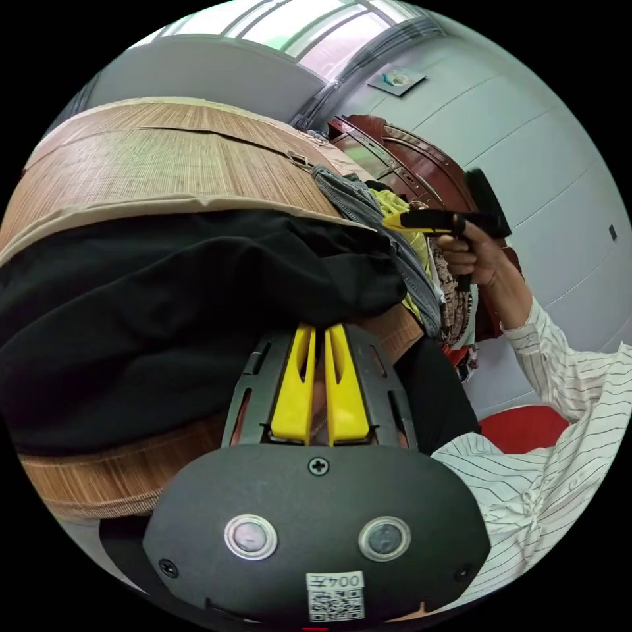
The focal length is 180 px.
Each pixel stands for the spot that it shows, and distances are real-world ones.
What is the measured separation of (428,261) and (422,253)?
1.74 inches

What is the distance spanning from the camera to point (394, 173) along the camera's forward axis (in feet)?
3.57

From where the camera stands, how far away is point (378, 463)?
0.149ft

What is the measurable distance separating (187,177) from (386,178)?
1.43m

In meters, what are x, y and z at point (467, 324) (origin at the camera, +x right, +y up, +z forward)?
(0.616, -0.009, 0.625)

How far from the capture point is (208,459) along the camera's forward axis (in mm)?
43

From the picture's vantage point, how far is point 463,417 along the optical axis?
32.0cm

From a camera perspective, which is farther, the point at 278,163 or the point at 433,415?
the point at 278,163

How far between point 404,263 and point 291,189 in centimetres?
38.3

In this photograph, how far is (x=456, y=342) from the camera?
2.220ft

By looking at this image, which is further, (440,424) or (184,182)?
(440,424)

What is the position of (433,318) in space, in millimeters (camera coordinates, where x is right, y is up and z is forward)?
(361, 10, 523)

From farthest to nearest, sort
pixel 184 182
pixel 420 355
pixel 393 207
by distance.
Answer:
pixel 393 207, pixel 420 355, pixel 184 182

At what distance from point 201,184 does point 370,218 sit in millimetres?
457

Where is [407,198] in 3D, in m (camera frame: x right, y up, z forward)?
(0.632, 0.883, 1.065)

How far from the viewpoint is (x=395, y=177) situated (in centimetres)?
108.7

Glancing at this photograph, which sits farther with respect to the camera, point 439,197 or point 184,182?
point 439,197

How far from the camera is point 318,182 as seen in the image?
54.8 centimetres

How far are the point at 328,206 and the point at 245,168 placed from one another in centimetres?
27.8

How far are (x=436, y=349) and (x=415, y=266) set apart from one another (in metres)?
0.25

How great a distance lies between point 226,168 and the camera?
0.31 m

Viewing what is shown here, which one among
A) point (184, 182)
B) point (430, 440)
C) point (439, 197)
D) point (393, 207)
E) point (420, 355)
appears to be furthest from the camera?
point (439, 197)

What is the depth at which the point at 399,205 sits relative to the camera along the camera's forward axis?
1.861 ft
